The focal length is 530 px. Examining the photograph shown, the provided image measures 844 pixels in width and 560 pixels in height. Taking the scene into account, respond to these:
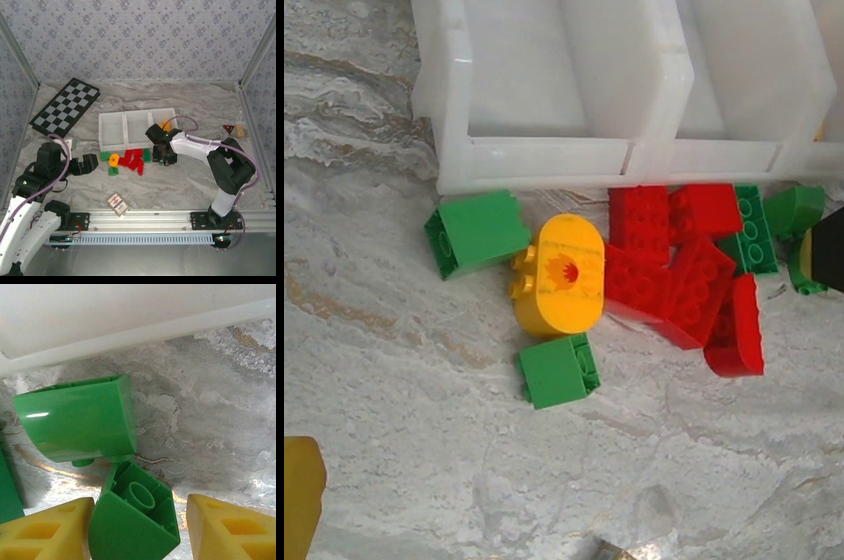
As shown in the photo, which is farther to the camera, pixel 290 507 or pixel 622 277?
pixel 622 277

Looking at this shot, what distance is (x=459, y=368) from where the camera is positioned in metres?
0.269

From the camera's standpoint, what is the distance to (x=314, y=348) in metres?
0.241

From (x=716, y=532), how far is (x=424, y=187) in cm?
26.1

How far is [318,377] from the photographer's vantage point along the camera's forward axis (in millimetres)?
240

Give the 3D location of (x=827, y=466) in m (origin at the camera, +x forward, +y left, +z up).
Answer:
(0.365, -0.184, -0.130)

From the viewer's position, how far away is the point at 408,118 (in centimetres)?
28.5

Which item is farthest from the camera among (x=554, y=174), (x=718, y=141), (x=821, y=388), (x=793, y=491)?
(x=821, y=388)

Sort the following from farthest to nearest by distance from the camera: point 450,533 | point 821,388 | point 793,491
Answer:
1. point 821,388
2. point 793,491
3. point 450,533

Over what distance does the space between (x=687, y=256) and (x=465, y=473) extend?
0.176 m

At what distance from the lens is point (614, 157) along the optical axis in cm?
29.1

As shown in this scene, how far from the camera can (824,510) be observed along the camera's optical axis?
1.166 feet

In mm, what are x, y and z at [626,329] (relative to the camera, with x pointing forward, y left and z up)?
(317, -38, -29)

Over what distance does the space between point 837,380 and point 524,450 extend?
0.253 m

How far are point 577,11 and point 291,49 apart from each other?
0.167 meters

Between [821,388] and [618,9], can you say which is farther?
[821,388]

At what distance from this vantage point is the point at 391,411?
25.0 centimetres

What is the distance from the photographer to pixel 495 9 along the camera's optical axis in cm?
32.3

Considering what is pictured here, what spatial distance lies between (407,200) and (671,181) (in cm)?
15.3

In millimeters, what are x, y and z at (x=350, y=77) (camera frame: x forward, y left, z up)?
(276, 112, 107)

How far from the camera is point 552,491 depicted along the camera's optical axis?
0.276 m

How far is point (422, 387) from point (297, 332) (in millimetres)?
62

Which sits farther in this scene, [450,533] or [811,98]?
[811,98]
